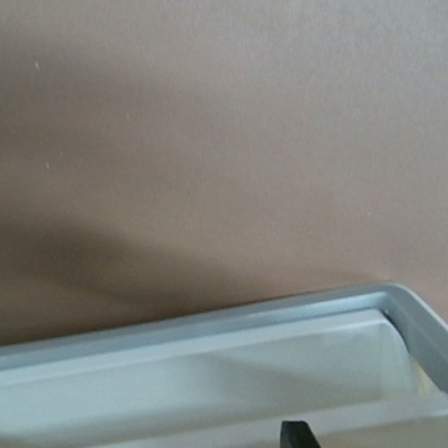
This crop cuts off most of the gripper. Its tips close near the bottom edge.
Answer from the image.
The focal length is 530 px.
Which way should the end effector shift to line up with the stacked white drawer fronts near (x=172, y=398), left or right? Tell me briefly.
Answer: Right, as far as I can tell.
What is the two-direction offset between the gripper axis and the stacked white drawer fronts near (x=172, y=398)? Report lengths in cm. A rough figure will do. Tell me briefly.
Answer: You'd move 2 cm right and 3 cm down.
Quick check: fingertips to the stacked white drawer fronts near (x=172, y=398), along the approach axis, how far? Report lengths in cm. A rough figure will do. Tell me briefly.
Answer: It's 10 cm.
